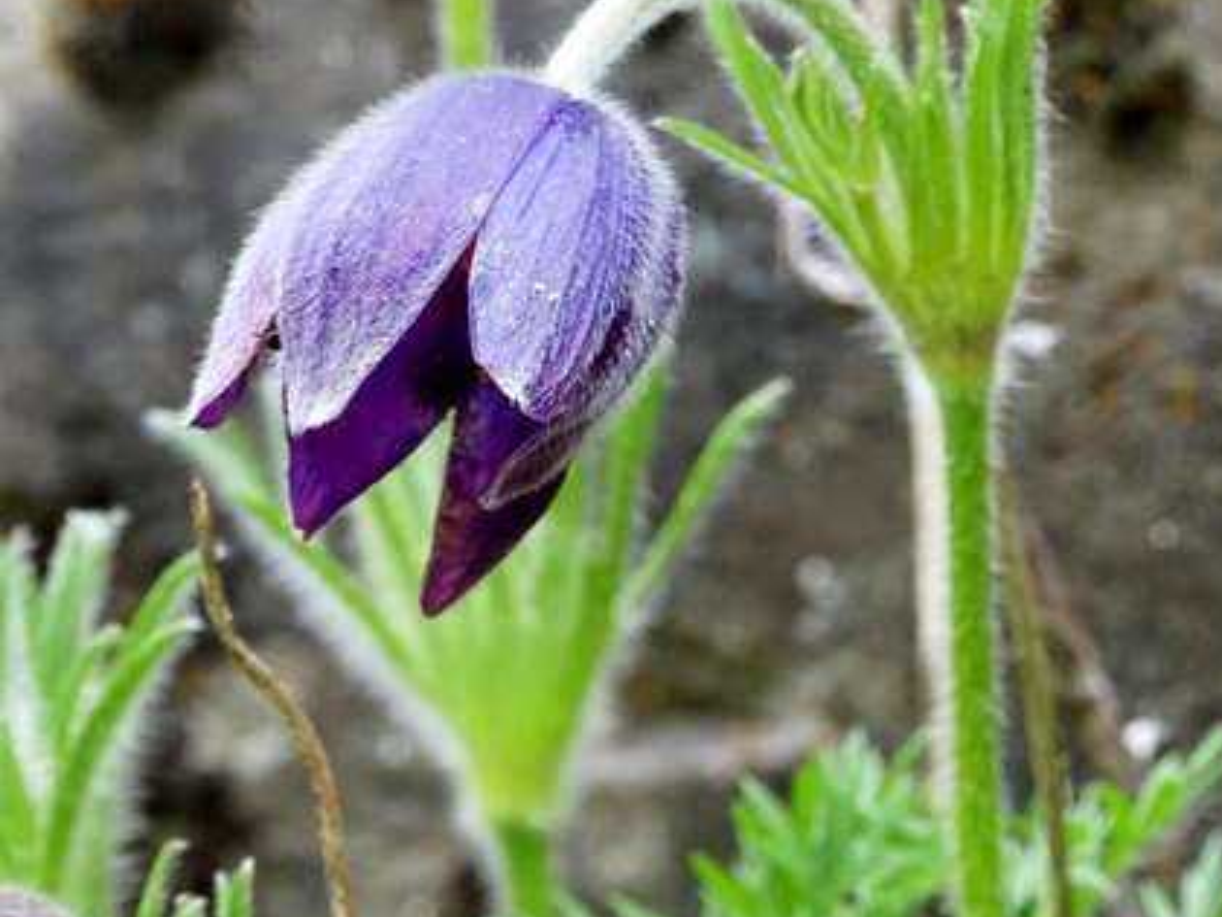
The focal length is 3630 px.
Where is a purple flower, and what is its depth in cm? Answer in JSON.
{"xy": [452, 304], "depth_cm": 29.2}
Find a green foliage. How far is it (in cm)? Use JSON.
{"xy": [513, 618], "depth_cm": 40.9}
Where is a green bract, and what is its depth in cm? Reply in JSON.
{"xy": [920, 152], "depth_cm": 32.0}
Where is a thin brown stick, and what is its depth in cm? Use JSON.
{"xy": [1057, 880], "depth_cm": 36.5}
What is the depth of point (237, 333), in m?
0.29
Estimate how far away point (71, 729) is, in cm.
35.7
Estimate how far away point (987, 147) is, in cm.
32.1
